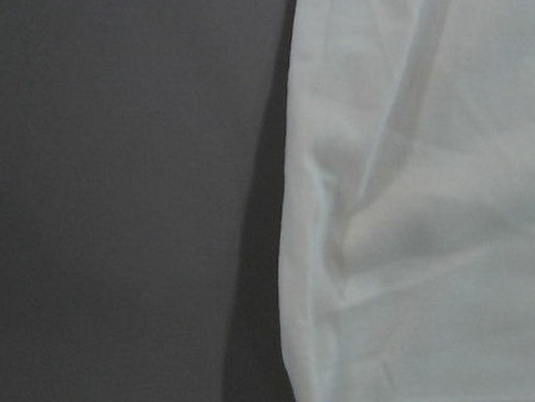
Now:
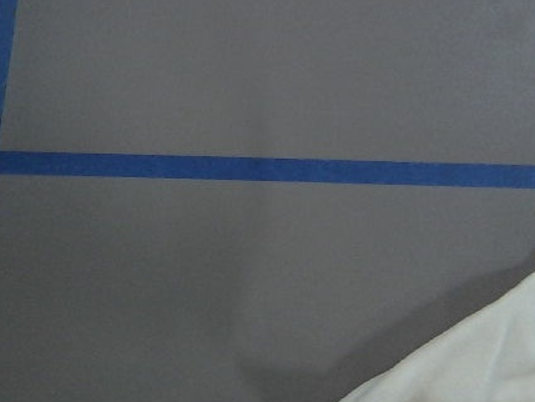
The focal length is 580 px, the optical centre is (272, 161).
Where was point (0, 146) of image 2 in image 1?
out of view
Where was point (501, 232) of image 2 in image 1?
out of view
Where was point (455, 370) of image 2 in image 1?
out of view
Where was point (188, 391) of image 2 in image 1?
out of view
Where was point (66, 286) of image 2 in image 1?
out of view
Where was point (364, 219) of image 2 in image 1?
out of view
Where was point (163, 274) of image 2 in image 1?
out of view
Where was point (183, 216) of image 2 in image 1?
out of view
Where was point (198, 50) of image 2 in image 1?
out of view
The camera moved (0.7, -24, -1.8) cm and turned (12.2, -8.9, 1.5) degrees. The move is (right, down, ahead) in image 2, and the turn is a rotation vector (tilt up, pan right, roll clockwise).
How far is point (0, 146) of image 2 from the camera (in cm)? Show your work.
Match in image 1: out of view, so can't triangulate
Depth by eye ≈ 24.8 cm
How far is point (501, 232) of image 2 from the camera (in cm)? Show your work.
Match in image 1: out of view, so can't triangulate
Depth by eye ≈ 24.0 cm
